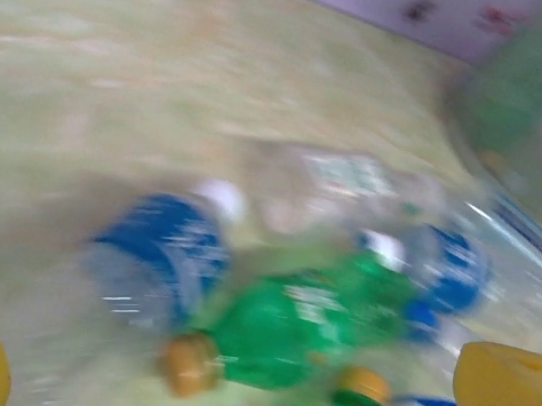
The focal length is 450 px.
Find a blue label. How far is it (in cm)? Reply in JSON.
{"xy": [165, 230], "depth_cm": 21.8}
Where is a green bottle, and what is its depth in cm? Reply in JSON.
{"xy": [295, 325], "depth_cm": 23.2}
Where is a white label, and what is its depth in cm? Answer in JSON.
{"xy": [341, 174], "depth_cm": 30.1}
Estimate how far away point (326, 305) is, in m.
0.241
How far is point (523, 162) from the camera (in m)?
0.461
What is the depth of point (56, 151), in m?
0.282
